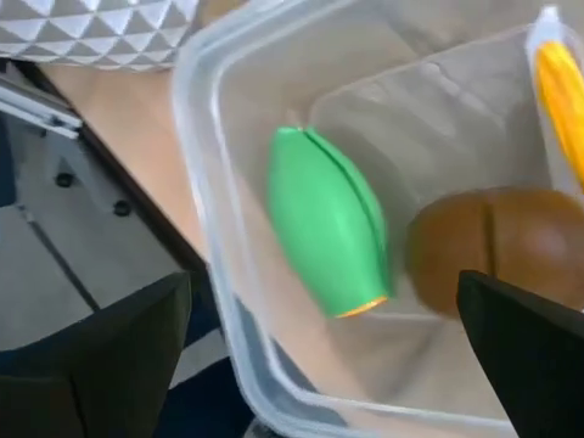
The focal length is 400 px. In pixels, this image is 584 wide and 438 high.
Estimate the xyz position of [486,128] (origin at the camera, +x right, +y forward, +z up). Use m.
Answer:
(0.082, 0.166, 0.038)

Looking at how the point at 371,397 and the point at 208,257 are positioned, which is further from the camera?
the point at 371,397

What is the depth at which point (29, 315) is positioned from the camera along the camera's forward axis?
232.5cm

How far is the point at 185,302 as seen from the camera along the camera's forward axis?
0.340 ft

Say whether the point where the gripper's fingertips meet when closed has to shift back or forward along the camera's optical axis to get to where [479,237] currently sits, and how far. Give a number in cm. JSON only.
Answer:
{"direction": "forward", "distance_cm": 2.7}

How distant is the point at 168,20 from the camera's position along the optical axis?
0.202m

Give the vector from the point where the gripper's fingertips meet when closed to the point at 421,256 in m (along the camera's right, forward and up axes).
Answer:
(0.039, 0.041, 0.005)

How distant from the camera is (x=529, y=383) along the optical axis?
0.079 meters

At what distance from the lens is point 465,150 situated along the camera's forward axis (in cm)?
17.2

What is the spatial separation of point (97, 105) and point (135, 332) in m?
0.269

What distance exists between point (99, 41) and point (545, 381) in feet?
0.718

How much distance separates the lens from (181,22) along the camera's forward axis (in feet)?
0.689

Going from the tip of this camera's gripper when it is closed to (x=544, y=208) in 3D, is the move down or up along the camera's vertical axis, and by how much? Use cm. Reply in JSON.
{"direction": "up", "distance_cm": 2.2}

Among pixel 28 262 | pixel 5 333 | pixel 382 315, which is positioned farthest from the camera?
pixel 5 333

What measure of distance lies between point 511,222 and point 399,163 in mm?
65

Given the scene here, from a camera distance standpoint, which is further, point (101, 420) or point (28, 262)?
point (28, 262)

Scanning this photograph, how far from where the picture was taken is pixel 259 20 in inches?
5.54

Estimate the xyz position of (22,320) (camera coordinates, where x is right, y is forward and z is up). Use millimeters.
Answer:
(-1645, 2386, -620)

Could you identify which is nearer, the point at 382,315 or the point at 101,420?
the point at 101,420

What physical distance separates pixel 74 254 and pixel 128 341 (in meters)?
2.110

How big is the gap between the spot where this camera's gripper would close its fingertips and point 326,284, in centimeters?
6.1

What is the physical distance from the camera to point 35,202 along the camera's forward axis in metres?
1.990

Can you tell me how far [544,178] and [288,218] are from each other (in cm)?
10.6

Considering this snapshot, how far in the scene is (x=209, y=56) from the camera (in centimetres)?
15.7

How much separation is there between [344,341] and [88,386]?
6.88 inches

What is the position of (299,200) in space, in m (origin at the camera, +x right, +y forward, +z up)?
(0.003, 0.172, 0.008)

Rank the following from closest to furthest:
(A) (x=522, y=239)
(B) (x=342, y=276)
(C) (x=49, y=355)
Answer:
(C) (x=49, y=355)
(A) (x=522, y=239)
(B) (x=342, y=276)
